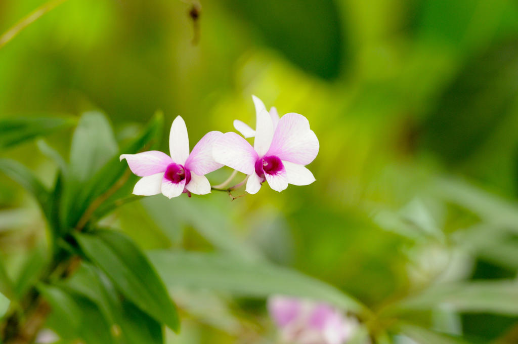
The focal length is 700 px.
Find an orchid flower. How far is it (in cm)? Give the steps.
Location: (271, 151)
Edge pixels: (214, 156), (317, 147)
Span in the image = √((317 − 214)² + (156 − 147)²) = 103 px
Real span ≈ 6.0 cm
Distance = focal length × real span / span in the image = 700 × 6.0 / 103 = 40.8 cm
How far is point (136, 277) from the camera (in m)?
0.471
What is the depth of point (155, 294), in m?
0.468
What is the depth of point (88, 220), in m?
0.498
